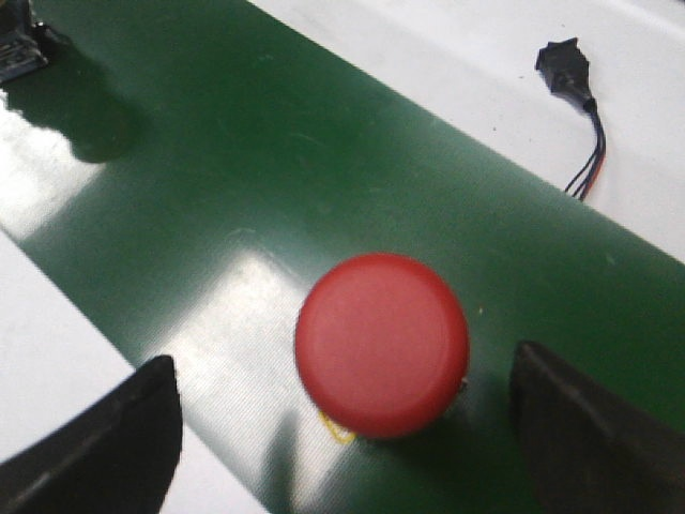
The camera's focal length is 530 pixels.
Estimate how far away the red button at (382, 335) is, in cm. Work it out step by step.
Real size ≈ 3.2 cm
Edge pixels: (382, 254), (382, 437)
Size in pixels = 437 − 254 = 183 px
Depth = focal length × real size ÷ size in pixels = 530 × 3.2 ÷ 183 = 9.3 cm
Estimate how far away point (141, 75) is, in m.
0.249
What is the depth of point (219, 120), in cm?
22.9
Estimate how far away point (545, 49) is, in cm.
28.7
